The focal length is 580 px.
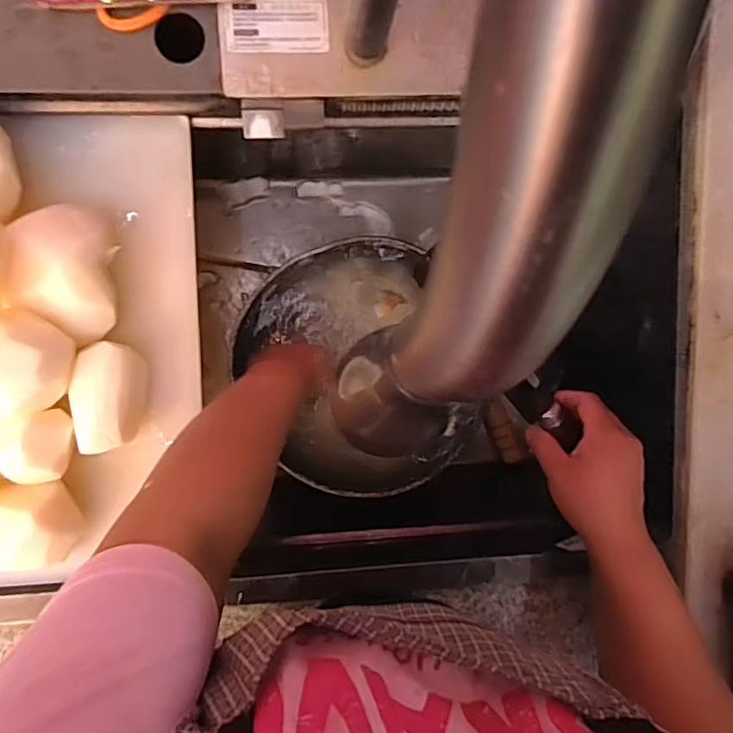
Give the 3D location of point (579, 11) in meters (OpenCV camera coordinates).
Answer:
(0.025, -0.041, 0.066)

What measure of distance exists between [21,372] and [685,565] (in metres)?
0.527

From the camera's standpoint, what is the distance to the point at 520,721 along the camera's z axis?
277mm

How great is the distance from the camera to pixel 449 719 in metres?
0.279

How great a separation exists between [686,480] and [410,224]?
389 mm

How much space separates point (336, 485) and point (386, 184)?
0.343m

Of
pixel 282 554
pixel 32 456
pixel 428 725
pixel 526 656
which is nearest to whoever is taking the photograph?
pixel 428 725

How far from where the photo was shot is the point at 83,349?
428 millimetres

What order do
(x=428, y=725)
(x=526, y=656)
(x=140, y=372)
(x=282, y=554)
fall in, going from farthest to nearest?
(x=282, y=554) → (x=140, y=372) → (x=526, y=656) → (x=428, y=725)

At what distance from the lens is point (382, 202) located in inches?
25.93

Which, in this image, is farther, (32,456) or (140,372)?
(140,372)

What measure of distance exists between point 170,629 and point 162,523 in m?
0.070

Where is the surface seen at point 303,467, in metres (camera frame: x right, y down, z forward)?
(-0.058, 0.092, 0.523)

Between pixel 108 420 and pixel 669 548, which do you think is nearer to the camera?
pixel 108 420

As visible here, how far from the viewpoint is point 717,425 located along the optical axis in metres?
0.464

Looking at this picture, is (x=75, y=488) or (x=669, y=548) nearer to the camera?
(x=75, y=488)

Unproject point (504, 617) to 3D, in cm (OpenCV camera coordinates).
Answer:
(11.4, 20.8, 47.6)

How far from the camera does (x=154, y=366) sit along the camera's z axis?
1.516 feet

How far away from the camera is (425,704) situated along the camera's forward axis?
0.281 m

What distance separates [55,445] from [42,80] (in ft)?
0.885

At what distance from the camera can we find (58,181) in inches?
17.43

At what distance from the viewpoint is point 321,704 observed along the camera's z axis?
249 millimetres

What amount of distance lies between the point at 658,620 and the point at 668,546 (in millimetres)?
109
